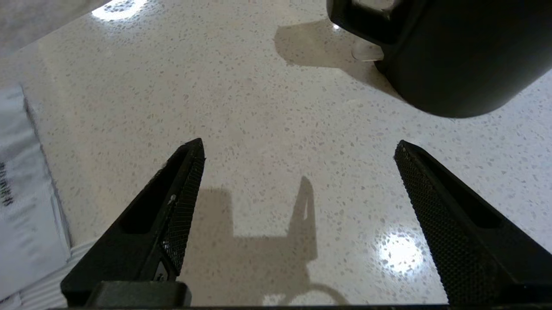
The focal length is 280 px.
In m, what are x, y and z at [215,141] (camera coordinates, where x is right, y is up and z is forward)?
(-0.059, 0.017, 0.275)

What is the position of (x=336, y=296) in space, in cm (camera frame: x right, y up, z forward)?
(5.0, -11.3, 22.7)

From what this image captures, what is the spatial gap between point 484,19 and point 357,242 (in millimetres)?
181

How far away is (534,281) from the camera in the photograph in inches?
2.56

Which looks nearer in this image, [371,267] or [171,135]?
[371,267]

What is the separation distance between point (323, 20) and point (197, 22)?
0.142 metres

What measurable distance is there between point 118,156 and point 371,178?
247 mm

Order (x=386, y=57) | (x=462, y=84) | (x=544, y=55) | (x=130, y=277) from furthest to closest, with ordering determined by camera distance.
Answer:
(x=386, y=57), (x=462, y=84), (x=544, y=55), (x=130, y=277)

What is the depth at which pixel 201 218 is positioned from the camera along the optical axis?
25.3cm

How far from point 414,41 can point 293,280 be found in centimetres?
21.4

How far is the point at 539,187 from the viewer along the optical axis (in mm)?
236

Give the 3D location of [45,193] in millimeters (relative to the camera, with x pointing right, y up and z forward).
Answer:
(-226, -34, 272)

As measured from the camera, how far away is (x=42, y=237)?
0.843 feet

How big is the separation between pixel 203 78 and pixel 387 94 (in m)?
0.189

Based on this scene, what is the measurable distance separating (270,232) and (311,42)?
19.9 centimetres

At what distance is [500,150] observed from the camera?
24.6 centimetres

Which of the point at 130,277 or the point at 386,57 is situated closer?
the point at 130,277

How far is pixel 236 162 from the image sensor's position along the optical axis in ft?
0.875

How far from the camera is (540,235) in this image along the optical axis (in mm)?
226

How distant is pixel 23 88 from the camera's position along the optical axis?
315 mm

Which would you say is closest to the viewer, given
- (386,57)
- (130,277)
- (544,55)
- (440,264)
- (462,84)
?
(130,277)

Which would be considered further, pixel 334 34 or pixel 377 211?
pixel 334 34

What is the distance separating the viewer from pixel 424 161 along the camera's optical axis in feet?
0.369
